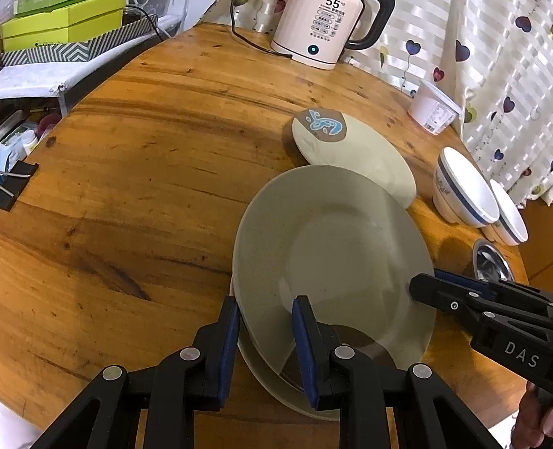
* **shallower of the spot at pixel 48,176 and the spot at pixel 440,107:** the spot at pixel 48,176
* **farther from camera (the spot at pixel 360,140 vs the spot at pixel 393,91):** the spot at pixel 393,91
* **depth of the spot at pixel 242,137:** 24 cm
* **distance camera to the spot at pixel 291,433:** 11 cm
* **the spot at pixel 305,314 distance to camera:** 10 cm
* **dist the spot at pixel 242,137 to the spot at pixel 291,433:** 24 cm
